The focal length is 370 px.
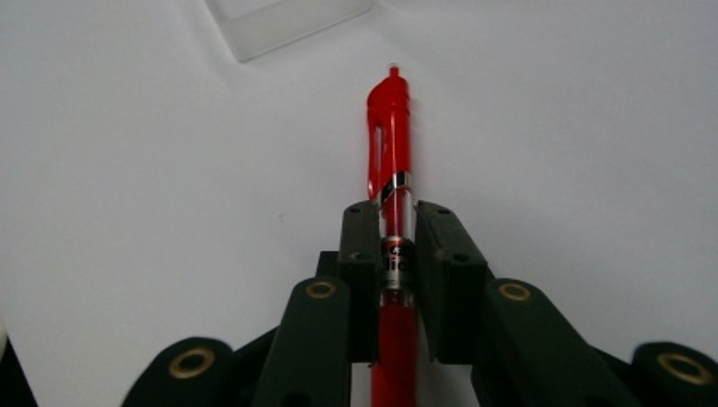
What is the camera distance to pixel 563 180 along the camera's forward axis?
12.5 centimetres

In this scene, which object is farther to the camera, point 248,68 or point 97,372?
point 248,68

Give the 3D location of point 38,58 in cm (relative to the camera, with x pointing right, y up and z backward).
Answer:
(-16.0, 7.2, -18.3)

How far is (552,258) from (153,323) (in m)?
0.125

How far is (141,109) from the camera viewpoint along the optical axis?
159mm

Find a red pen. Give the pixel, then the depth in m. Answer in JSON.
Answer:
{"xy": [390, 128], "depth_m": 0.122}

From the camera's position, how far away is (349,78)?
6.18 inches

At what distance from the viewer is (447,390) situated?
0.280 ft

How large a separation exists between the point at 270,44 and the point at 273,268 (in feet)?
0.348

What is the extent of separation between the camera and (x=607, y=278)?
10.8cm

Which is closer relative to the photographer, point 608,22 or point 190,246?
point 190,246

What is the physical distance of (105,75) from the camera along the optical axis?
17.3cm

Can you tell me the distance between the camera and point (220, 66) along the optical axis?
0.552ft

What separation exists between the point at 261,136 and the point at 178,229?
0.047 m

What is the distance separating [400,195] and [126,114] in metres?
0.132

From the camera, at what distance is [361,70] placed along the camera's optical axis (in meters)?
0.159

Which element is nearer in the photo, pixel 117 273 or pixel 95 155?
pixel 117 273

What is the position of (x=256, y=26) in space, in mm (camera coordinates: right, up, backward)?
(-44, 77, -160)
